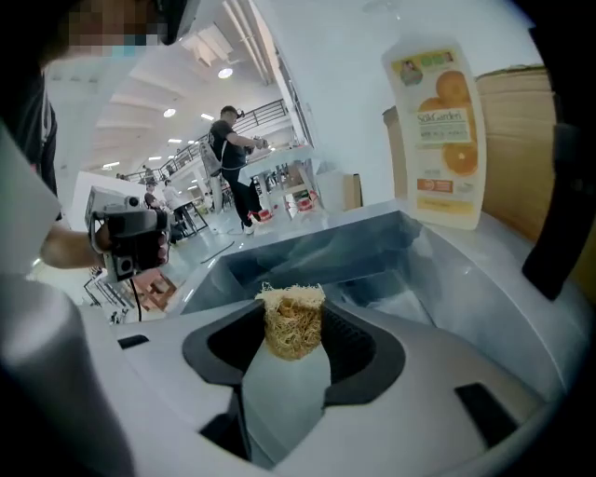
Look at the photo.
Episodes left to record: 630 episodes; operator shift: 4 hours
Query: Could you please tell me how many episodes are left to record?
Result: 630 episodes
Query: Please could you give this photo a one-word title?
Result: Workshop
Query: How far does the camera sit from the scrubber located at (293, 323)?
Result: ~9.9 cm
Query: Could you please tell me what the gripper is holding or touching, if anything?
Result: A tan, fibrous, mesh-like scrubber
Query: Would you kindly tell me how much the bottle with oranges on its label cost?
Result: Sorry, I can't tell its price.
